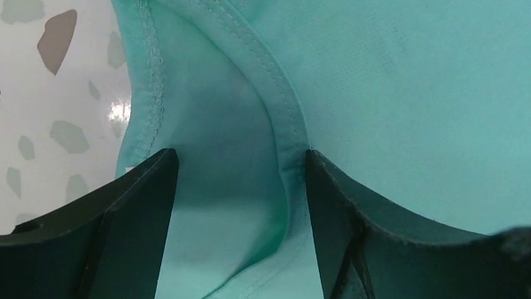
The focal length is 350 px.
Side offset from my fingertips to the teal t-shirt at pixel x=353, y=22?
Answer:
That's 46mm to the right.
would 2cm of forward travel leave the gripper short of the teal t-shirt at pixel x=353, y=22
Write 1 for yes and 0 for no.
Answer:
1
